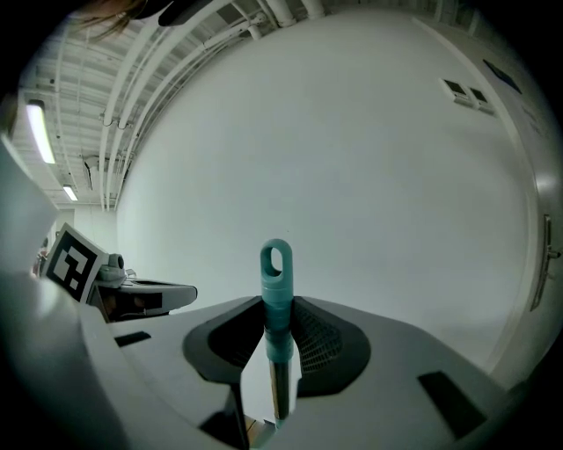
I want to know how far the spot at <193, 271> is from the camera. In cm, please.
approximately 39.7 cm
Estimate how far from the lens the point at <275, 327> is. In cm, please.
approximately 9.4 cm
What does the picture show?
A gripper holds a teal-handled tool with a hole in its end, in front of a large plain wall.
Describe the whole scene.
A fisheye view shows a gripper with dark, textured fingers holding a teal handle upright. Behind it is a big, plain pale wall, with a door on the right and pipes and lights along the ceiling on the left. Another gripper-like device with a black-and-white square marker is at the left.
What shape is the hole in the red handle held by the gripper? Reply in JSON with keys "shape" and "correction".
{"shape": "oval", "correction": "The handle is teal, not red."}
